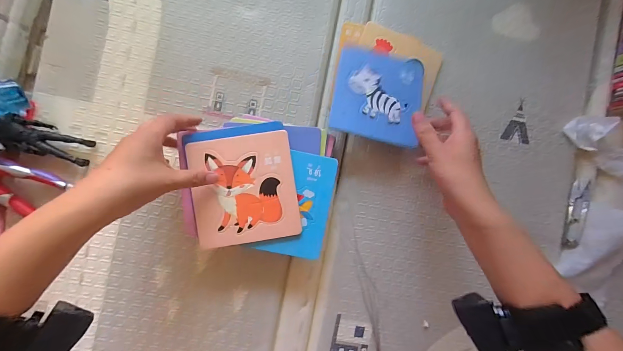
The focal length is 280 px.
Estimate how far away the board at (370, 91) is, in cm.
36.4
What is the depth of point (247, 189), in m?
0.32
